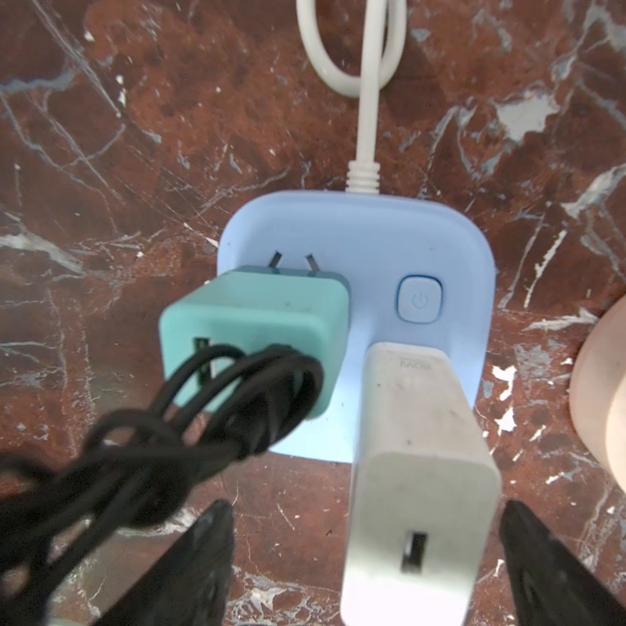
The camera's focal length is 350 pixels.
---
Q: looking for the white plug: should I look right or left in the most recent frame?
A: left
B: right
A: B
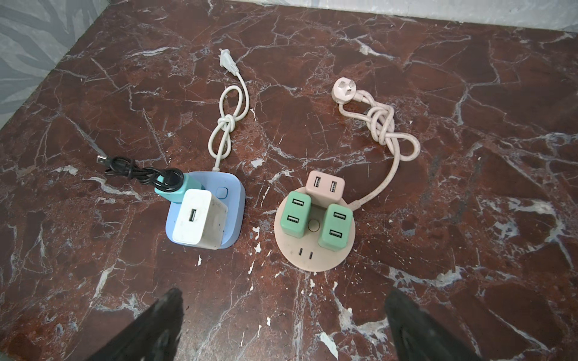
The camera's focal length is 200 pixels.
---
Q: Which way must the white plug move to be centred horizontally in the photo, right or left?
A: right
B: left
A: A
